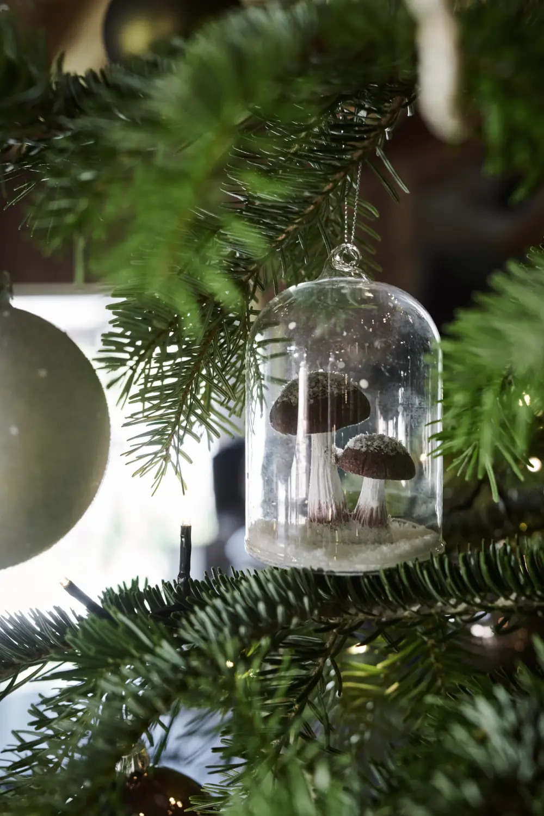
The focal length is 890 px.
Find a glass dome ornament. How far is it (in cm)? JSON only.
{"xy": [343, 426], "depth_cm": 31.1}
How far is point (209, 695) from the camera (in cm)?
19.8
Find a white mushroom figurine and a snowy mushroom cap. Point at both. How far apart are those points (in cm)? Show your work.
White mushroom figurine: pixel (322, 425), depth ≈ 30.9 cm
Snowy mushroom cap: pixel (320, 404), depth ≈ 30.9 cm
Gap across the image ≈ 0.7 cm
Depth gap = 30.9 - 30.9 = 0.0 cm
Total distance = √(gap across the image² + depth gap²) = √(0.7² + 0.0²) = 0.7 cm
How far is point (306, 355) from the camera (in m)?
0.342
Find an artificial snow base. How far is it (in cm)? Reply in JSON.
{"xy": [340, 546], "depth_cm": 28.0}
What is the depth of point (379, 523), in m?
0.297
